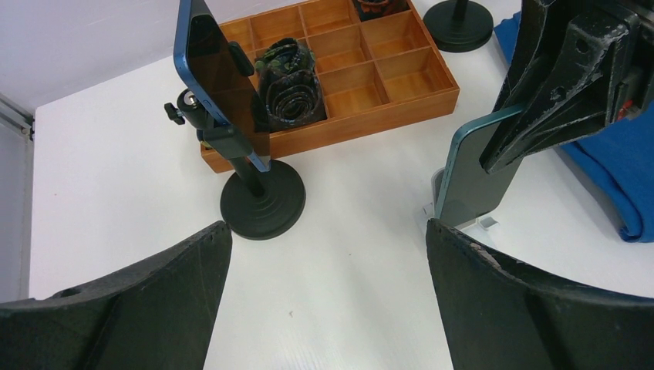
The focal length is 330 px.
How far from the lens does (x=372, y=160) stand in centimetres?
44.9

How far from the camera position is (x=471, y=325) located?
10.0cm

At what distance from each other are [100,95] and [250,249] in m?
0.415

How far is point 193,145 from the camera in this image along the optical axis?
499 mm

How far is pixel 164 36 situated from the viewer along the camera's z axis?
0.584 m

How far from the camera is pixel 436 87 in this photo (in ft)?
1.585

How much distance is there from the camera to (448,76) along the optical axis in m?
0.439

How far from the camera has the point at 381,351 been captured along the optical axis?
1.130 feet

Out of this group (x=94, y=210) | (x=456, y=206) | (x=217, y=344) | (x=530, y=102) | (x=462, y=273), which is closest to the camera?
(x=462, y=273)

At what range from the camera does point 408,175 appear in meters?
0.433

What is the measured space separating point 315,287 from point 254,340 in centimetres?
8.7

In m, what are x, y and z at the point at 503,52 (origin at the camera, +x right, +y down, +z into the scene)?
(0.250, -0.195, 0.482)

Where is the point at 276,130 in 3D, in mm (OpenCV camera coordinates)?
(-72, -71, 427)

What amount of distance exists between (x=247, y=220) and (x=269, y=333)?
0.133 meters

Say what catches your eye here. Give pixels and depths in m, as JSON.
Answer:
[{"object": "blue phone", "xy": [208, 69], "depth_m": 0.212}, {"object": "stand", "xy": [487, 223], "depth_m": 0.381}]

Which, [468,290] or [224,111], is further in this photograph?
[224,111]

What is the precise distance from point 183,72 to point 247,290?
0.903ft

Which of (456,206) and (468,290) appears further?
(456,206)
